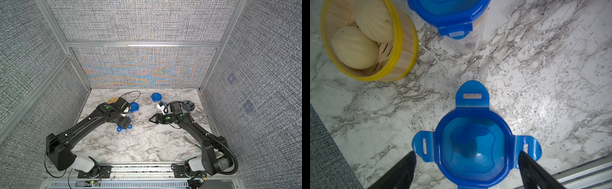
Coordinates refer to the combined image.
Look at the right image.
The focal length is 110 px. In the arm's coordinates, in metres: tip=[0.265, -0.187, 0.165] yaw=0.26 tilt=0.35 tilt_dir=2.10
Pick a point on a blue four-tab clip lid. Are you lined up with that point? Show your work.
Blue four-tab clip lid: pixel (473, 139)
Going straight down, the gripper lands at: (465, 152)
Gap right in the picture ≈ 0.007 m
Gap up in the picture ≈ 0.013 m
Picture right, in the arm's axes = (cos(yaw), sin(yaw)) = (cos(0.26), sin(0.26)) = (0.966, 0.257)
Picture up, in the arm's axes = (-sin(yaw), cos(yaw)) = (-0.257, 0.966)
Move = gap right · picture right + gap up · picture up = 0.007 · (0.966, 0.257) + 0.013 · (-0.257, 0.966) = (0.003, 0.014) m
New position = tip + move = (0.265, -0.187) + (0.003, 0.014) = (0.268, -0.173) m
Distance to move = √(0.003² + 0.014²) = 0.014 m
Lined up (within 0.02 m)? 0.014 < 0.02, so yes
